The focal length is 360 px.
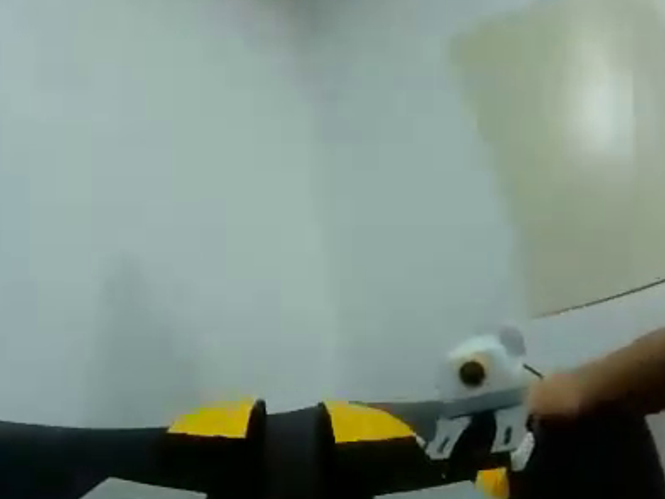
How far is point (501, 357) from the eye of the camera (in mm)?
266

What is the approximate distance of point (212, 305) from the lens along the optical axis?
0.703m

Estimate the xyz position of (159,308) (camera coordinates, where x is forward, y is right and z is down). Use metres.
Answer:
(0.616, -0.324, 0.115)

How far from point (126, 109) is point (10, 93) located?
269 millimetres

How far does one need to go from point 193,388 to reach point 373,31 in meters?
1.130

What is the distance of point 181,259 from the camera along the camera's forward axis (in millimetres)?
674

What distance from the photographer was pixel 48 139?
0.494 m

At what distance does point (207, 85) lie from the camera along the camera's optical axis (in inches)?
32.01

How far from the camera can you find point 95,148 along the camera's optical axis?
57.2 centimetres

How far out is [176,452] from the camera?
7.0 centimetres

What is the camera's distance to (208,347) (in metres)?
0.675

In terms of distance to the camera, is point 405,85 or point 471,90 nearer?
point 471,90

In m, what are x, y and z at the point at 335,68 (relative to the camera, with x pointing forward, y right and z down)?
(1.087, 0.023, -0.601)

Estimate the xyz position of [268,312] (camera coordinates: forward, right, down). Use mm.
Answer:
(805, -146, 144)

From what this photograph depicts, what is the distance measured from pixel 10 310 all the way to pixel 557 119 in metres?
1.117

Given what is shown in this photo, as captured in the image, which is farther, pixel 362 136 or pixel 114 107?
pixel 362 136

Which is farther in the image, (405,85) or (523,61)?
(405,85)

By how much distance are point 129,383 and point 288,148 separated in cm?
73.0

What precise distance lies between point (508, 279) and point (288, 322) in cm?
51.1

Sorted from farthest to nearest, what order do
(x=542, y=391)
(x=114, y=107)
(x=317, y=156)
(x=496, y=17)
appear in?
1. (x=317, y=156)
2. (x=496, y=17)
3. (x=114, y=107)
4. (x=542, y=391)

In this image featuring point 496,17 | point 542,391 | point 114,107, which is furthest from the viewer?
point 496,17

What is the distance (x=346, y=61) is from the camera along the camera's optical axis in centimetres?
106.2

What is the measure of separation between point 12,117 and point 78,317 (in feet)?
1.339
